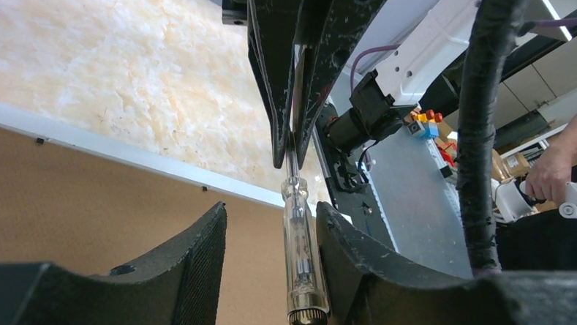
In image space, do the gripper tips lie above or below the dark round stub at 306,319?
above

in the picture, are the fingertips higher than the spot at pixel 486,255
yes

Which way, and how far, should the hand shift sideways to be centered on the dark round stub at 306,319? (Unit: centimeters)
right by 1.1 centimeters

